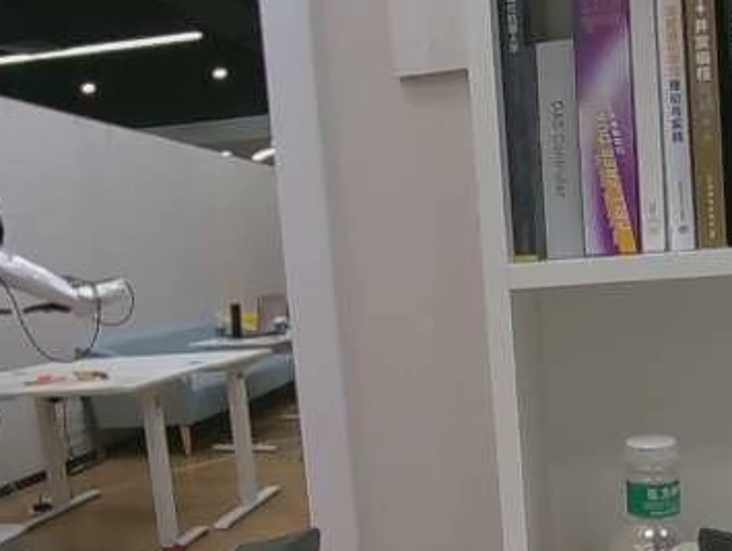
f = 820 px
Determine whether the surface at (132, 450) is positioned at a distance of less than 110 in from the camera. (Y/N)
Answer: N
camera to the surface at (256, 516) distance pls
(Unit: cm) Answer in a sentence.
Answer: In camera coordinates, the surface at (256, 516) has a depth of 375 cm.
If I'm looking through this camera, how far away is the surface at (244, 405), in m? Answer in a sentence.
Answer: Seen from the camera, the surface at (244, 405) lies at a depth of 3.74 m.
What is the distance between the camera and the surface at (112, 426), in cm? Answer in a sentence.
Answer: In camera coordinates, the surface at (112, 426) has a depth of 546 cm.
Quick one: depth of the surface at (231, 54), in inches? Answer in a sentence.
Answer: Seen from the camera, the surface at (231, 54) lies at a depth of 260 in.
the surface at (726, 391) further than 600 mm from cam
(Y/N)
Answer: Y
